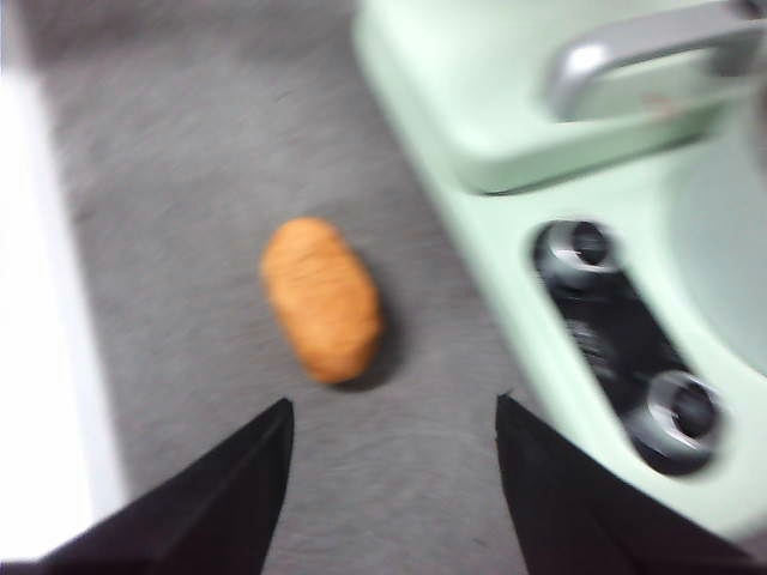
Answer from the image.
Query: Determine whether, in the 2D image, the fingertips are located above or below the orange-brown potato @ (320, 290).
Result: Below
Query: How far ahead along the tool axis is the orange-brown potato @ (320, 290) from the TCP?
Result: 0.146 m
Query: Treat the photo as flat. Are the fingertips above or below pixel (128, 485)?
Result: Above
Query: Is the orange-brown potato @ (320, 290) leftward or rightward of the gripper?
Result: Left
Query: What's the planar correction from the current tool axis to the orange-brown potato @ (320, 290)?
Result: Left by 0.037 m, down by 0.028 m
